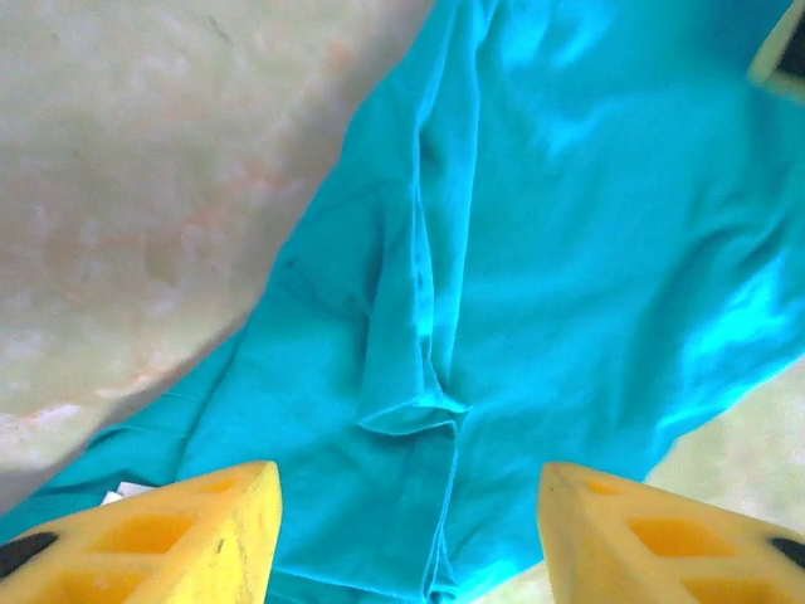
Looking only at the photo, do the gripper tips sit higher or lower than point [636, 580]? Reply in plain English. In the photo, the gripper tips appear higher than point [636, 580].
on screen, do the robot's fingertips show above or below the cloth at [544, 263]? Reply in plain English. The robot's fingertips appear below the cloth at [544, 263] in the photo.
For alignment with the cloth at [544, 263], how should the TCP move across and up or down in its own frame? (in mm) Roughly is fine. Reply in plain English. Move 63 millimeters right and 25 millimeters down.
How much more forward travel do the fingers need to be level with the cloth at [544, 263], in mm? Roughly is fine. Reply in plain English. 144 millimeters from the fingertips.
